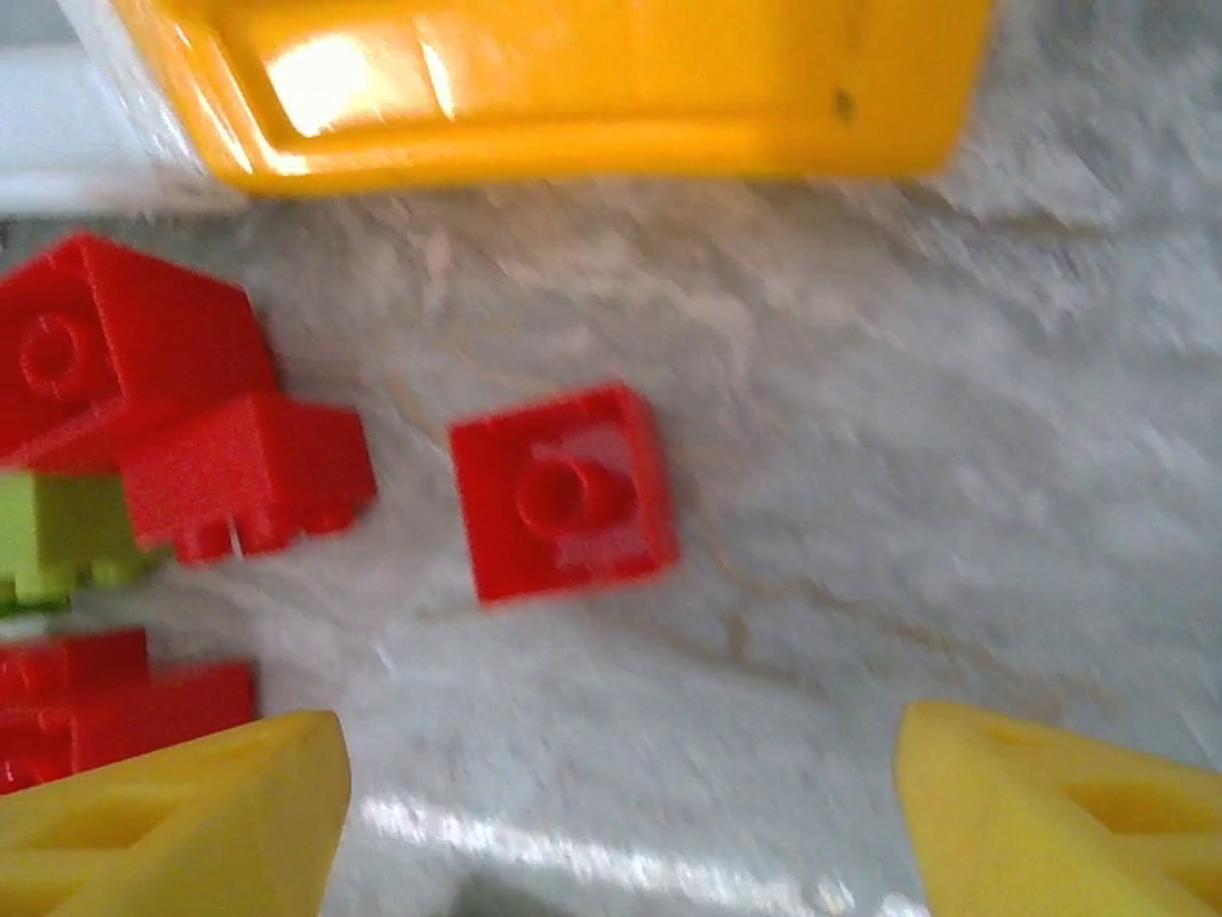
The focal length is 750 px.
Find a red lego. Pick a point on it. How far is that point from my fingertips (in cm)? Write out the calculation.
Where the fingertips would meet: at (622, 741), depth ~ 9.3 cm
Red lego: at (562, 478), depth ~ 12.4 cm
Ahead = object depth - fingertip depth = 12.4 - 9.3 = 3.1 cm
Right of the fingertips ~ -1.0 cm
Down from the fingertips ~ -3.2 cm
Total distance = sqrt(ahead**2 + right**2 + down**2) = sqrt(3.1**2 + (-1.0)**2 + (-3.2)**2) = 4.6 cm
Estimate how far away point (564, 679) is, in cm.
14.3
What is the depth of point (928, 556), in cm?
12.7
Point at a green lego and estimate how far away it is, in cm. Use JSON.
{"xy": [65, 530], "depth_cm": 14.3}
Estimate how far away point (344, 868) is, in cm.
15.4
